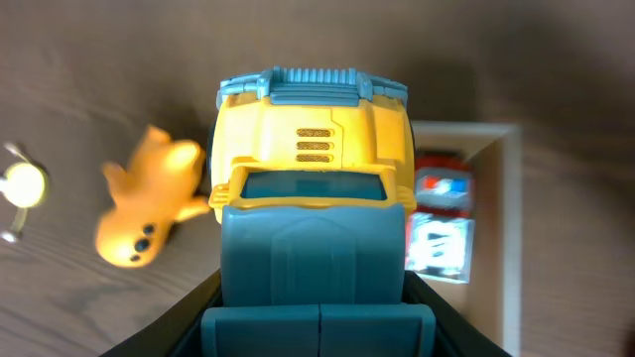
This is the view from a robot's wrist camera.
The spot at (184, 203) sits 31.4 cm from the camera.
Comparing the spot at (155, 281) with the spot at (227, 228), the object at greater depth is the spot at (155, 281).
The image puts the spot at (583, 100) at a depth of 28.7 cm.
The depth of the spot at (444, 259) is 22.8 cm.
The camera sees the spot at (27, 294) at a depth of 37.9 cm.
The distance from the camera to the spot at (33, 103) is 41.5 cm.
